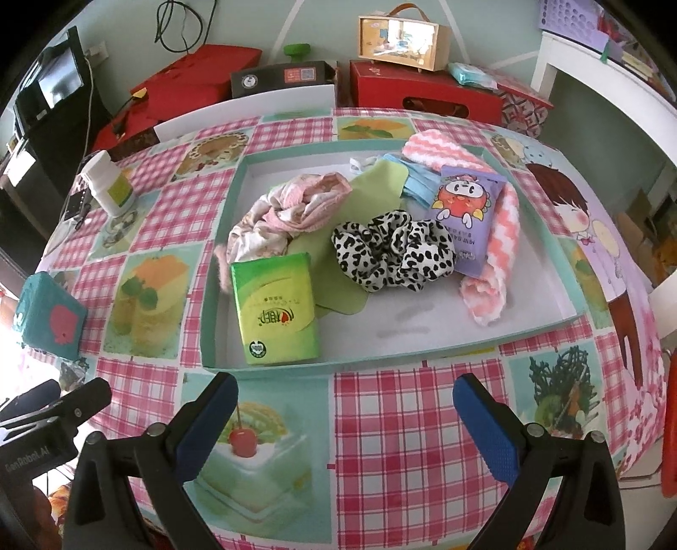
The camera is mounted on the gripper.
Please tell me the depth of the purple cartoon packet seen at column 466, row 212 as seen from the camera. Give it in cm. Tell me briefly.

About 18.3cm from the camera.

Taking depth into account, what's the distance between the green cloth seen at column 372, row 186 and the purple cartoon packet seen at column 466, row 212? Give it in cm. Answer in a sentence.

I'd say 8.7cm.

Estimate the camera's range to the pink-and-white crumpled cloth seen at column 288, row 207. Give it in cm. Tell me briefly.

About 16.5cm.

